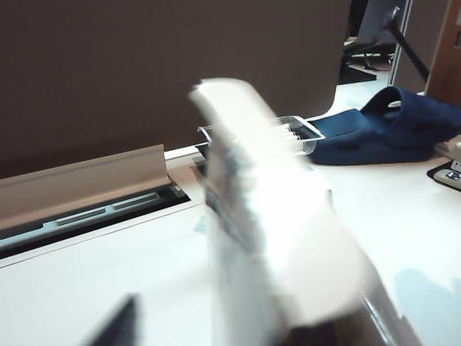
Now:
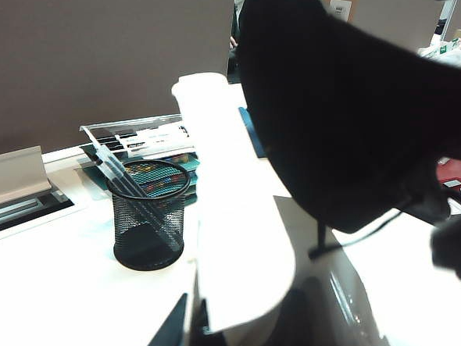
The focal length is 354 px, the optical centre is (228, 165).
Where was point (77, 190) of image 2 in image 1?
[193, 186]
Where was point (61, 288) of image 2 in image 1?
[178, 279]
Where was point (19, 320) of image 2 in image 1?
[141, 304]
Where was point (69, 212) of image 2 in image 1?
[185, 207]
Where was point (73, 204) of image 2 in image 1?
[189, 199]
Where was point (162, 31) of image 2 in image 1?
[278, 32]
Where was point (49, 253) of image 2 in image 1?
[168, 244]
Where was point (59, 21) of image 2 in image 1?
[185, 28]
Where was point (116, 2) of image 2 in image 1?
[236, 7]
